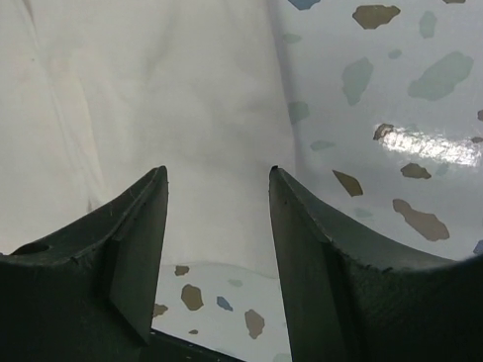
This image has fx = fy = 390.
[request] distance gripper fingertips→the white cloth at (151, 45)?
[reply] About 8.9 centimetres
